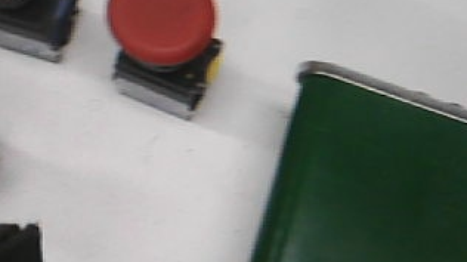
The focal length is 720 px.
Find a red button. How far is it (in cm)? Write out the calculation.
Location: (163, 14)
Edge pixels: (108, 14), (215, 14)
Apparent size = 215 - 108 = 107 px
Actual size: about 3.6 cm
Distance from the camera = focal length * actual size / apparent size = 720 * 3.6 / 107 = 24.2 cm
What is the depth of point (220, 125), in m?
0.318
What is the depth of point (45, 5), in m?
0.284
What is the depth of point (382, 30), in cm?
34.4
